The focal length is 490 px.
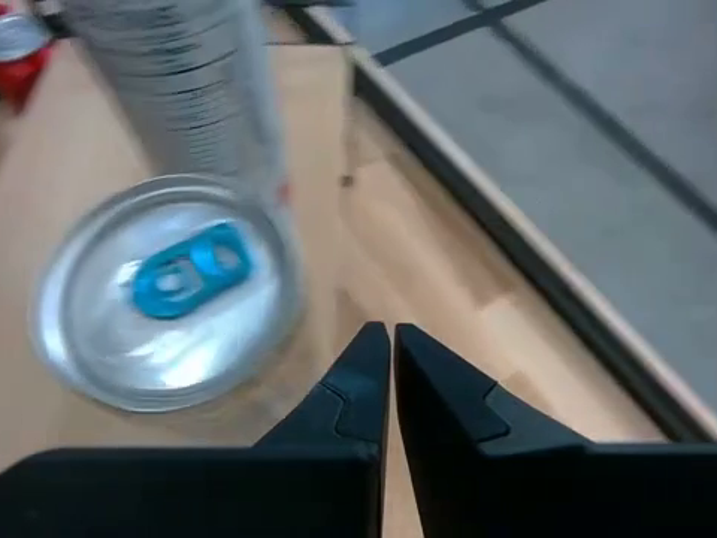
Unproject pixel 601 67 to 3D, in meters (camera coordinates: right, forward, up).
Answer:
(0.862, 1.711, 0.713)

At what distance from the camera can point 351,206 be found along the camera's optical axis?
1.439 ft

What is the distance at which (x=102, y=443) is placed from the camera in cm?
20.8

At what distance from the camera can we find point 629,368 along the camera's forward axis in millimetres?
362

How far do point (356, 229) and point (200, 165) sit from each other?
0.870 ft

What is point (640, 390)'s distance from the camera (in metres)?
0.357

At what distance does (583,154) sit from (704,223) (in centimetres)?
39.7

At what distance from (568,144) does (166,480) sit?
1.721 meters

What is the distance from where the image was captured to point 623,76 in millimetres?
1691

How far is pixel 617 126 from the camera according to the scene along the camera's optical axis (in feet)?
5.210

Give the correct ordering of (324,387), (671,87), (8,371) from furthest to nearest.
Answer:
(671,87), (8,371), (324,387)

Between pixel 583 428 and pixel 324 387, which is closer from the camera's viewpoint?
pixel 324 387

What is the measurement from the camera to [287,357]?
229 millimetres

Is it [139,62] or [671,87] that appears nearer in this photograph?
[139,62]

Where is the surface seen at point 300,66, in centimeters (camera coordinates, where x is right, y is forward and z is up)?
(-3.8, 31.6, 13.3)

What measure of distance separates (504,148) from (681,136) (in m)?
0.589

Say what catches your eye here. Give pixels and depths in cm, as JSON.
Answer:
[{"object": "tall silver can", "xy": [185, 75], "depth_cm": 13.4}]

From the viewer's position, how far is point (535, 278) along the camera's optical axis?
0.395m
